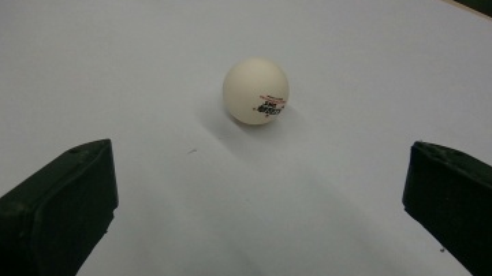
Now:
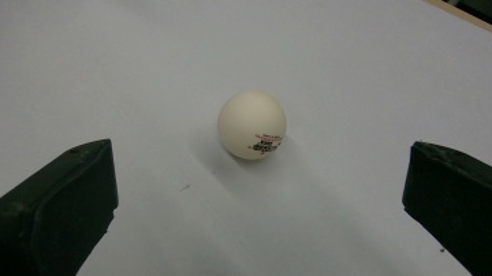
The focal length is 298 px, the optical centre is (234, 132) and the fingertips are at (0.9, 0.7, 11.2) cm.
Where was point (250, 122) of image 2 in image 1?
[254, 85]
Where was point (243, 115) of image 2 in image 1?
[248, 79]
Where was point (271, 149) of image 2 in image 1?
[275, 112]
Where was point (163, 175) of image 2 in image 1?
[170, 140]
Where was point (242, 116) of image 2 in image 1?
[246, 80]
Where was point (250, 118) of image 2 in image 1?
[254, 81]
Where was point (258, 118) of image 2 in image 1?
[262, 81]
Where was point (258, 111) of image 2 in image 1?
[262, 74]
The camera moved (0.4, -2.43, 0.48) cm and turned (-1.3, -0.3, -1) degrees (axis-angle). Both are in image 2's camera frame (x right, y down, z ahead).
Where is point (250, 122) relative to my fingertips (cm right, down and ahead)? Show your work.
Match in image 1: (254, 85)
Lens distortion: small
With the camera's turn undone = (254, 85) rotated by (1.3, 0.3, 1) degrees = (257, 78)
Shift in y = 78 − 122 = -44 px
Pixels from centre = 78 − 132 = -54 px
Depth = (focal length × move down − pixels from centre × move ahead) ÷ shift = (298 × (-2.43) − (-54) × 0.48) ÷ (-44) = (-724.14 − (-25.92)) ÷ (-44) = -698.22 ÷ (-44) = 15.9 cm
Right of the camera = (x − centre x) × depth ÷ focal length = (250 − 234) × 15.9 ÷ 298 = 0.9 cm
Down from the camera = (y − centre y) × depth ÷ focal length = (122 − 132) × 15.9 ÷ 298 = -0.5 cm
Offset = (right, down, depth) − fingertips = (0.9, -0.5, 15.9) − (0.9, 0.7, 11.2) = (0.0, -1.2, 4.7) cm
Between the fingers? no
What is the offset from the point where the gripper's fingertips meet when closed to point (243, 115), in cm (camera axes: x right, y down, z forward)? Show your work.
Match in image 1: (248, 79)
Lens distortion: small
With the camera's turn undone = (248, 79) rotated by (1.3, 0.3, 1) degrees = (251, 72)
Shift in y = 72 − 115 = -43 px
Pixels from centre = 72 − 132 = -60 px
Depth = (focal length × move down − pixels from centre × move ahead) ÷ shift = (298 × (-2.43) − (-60) × 0.48) ÷ (-43) = (-724.14 − (-28.8)) ÷ (-43) = -695.34 ÷ (-43) = 16.2 cm
Right of the camera = (x − centre x) × depth ÷ focal length = (243 − 234) × 16.2 ÷ 298 = 0.5 cm
Down from the camera = (y − centre y) × depth ÷ focal length = (115 − 132) × 16.2 ÷ 298 = -0.9 cm
Offset = (right, down, depth) − fingertips = (0.5, -0.9, 16.2) − (0.9, 0.7, 11.2) = (-0.4, -1.6, 5.0) cm
Between the fingers? no
